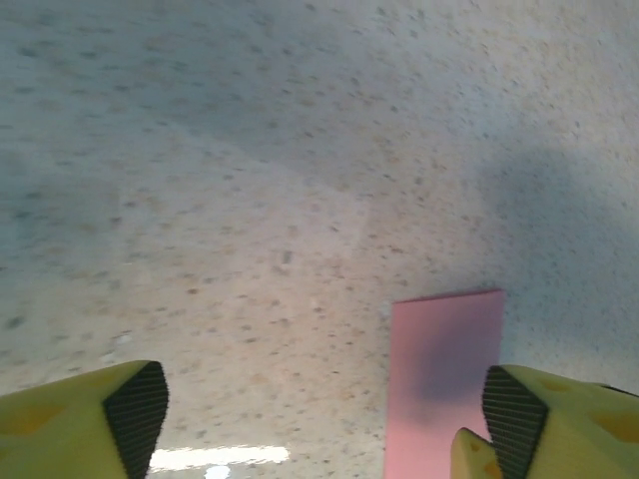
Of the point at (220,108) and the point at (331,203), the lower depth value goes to the point at (220,108).
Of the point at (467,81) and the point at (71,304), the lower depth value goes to the point at (71,304).
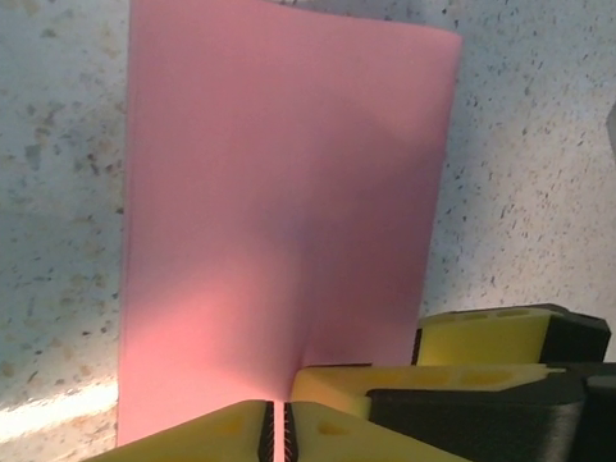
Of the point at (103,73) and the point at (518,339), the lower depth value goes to the point at (103,73).
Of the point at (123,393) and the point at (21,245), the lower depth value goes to the point at (21,245).
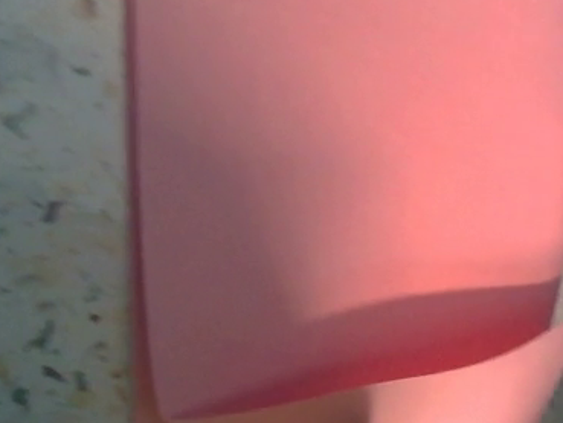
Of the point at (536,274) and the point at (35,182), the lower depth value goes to the point at (35,182).
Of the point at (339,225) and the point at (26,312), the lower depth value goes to the point at (26,312).
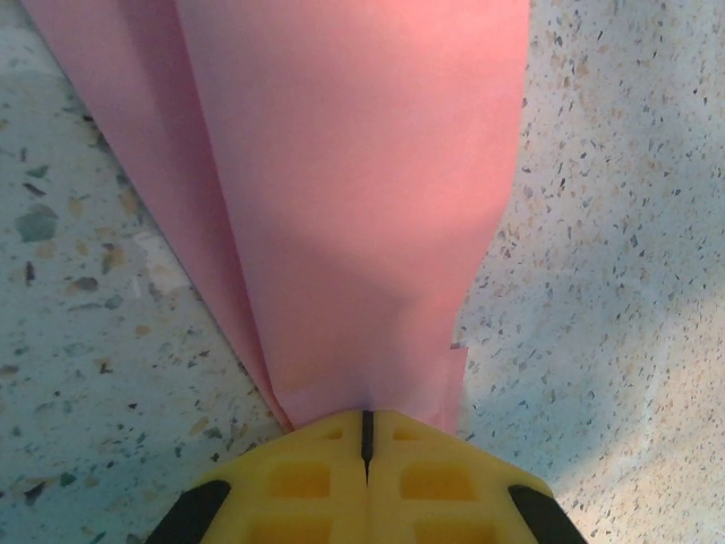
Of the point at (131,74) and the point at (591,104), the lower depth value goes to the point at (131,74).
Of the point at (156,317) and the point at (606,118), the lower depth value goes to the point at (156,317).
